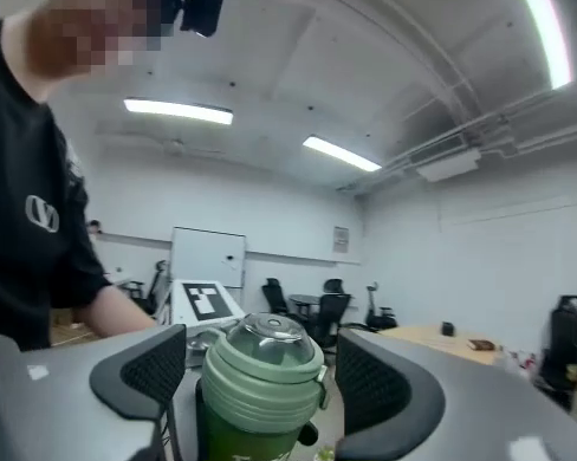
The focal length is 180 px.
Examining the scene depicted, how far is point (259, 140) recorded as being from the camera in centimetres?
292.8

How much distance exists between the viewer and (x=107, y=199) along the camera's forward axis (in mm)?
2163

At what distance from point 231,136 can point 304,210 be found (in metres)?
2.019

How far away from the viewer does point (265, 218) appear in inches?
133.44

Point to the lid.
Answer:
(264, 350)

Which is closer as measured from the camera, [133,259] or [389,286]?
[133,259]

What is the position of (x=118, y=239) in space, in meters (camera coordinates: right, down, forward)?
(-2.874, 0.103, 2.226)

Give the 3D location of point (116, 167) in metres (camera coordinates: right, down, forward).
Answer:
(-3.054, -1.247, 2.271)

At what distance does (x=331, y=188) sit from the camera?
4.156 meters

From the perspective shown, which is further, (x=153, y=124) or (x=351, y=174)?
(x=351, y=174)

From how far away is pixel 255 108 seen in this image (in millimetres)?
2292

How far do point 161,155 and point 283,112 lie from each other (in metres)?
2.280

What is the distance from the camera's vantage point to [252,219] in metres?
3.276

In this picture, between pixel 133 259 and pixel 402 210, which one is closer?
pixel 133 259

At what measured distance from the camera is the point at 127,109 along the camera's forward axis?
71.69 inches

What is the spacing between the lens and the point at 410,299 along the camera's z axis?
2951mm

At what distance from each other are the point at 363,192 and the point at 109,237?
5.427 m

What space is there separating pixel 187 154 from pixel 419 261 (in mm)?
4685
